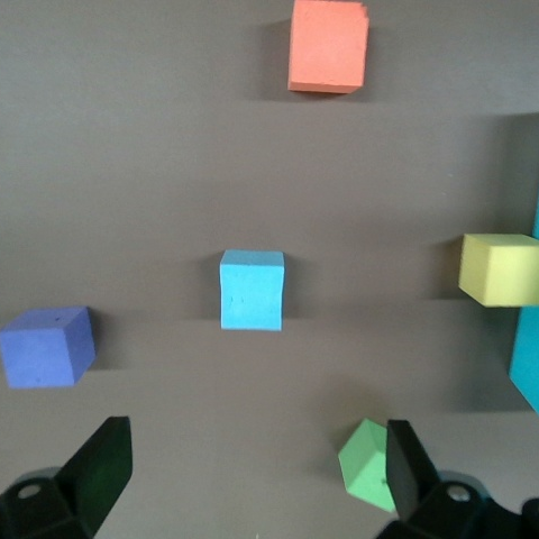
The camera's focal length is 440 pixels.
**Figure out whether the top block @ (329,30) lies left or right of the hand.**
right

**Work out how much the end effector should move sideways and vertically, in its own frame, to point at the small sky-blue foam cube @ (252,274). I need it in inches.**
It's 0.9 in to the left and 1.2 in up in the gripper's frame.

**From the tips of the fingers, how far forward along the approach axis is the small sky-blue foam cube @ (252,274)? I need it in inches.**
The small sky-blue foam cube @ (252,274): 9.5 in.

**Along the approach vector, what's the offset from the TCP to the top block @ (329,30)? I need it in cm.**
21.0 cm in the pointing direction.

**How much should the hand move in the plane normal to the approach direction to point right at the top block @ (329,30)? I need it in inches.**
Aligning the claw with the top block @ (329,30) in the gripper's frame takes 1.7 in to the right and 9.0 in up.

